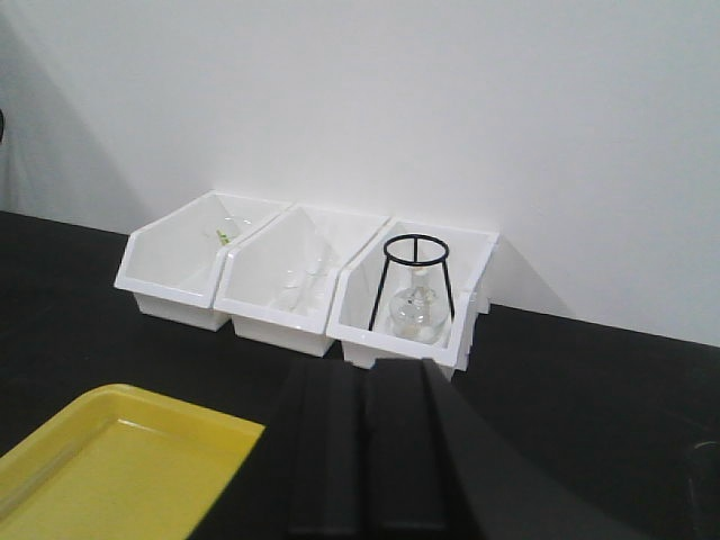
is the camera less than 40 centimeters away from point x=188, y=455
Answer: No.
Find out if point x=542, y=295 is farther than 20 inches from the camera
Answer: Yes.
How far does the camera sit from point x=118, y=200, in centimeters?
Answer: 101.6 centimeters.
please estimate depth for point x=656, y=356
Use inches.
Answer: 27.1 inches.
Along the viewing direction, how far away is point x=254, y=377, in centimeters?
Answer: 66.0 centimeters.
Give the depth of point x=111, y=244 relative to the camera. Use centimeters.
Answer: 100.9 centimeters.
